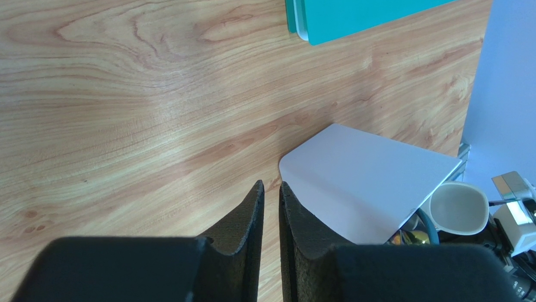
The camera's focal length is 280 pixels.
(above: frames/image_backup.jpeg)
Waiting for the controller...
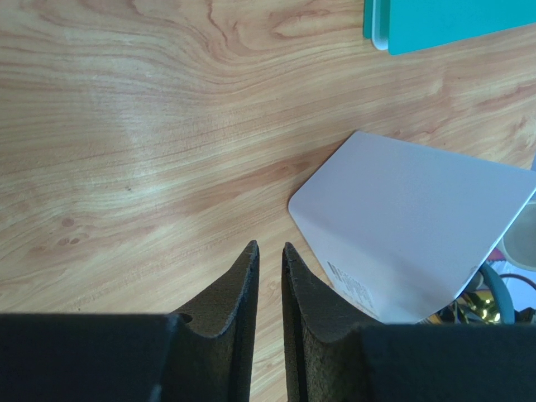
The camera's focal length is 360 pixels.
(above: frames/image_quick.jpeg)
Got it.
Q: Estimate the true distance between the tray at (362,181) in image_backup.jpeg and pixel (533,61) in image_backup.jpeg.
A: 20.4 inches.
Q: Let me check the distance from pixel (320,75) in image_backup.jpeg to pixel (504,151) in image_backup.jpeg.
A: 22.9 inches.
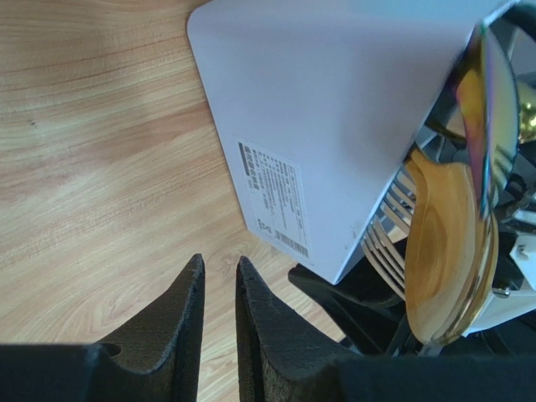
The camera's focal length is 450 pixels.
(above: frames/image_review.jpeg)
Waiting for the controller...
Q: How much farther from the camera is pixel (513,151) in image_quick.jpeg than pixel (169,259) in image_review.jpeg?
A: 11.2 inches.
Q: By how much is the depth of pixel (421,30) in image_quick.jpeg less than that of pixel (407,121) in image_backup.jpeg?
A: 6.4 inches.
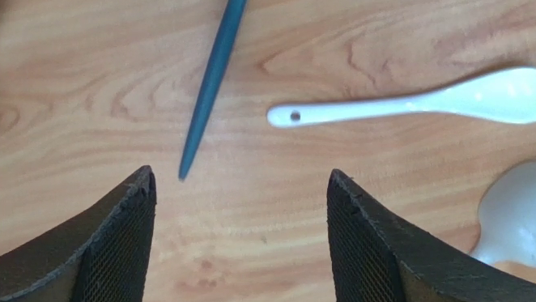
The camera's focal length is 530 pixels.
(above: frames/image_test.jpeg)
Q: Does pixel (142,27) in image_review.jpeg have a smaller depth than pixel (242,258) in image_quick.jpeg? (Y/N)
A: N.
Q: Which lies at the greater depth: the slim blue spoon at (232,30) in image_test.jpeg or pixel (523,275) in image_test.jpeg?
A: Pixel (523,275) in image_test.jpeg.
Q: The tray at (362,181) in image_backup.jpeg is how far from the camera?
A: 9.1 inches.
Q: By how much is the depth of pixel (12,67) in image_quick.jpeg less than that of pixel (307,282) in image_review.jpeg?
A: 5.2 inches.
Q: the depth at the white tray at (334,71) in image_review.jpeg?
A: 6.3 inches.
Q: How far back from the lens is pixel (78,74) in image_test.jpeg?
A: 9.8 inches.
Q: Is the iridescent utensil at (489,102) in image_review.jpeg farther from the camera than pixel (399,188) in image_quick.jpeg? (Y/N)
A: N.
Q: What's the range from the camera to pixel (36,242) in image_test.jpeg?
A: 3.6 inches.
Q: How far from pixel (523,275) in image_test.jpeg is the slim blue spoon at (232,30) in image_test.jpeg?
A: 7.5 inches.
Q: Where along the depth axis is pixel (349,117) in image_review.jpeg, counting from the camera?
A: 6.5 inches.
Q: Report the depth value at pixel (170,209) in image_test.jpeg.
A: 10.7 inches.
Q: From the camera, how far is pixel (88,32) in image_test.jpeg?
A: 9.6 inches.
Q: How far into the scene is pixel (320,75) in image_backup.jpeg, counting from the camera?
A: 11.3 inches.
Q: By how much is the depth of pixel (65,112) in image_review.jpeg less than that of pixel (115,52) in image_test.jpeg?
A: 2.4 inches.
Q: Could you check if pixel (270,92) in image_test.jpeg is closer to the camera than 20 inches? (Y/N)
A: Y.
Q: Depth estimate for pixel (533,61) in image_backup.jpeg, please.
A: 19.6 inches.
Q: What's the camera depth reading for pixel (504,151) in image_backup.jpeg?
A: 24.2 inches.
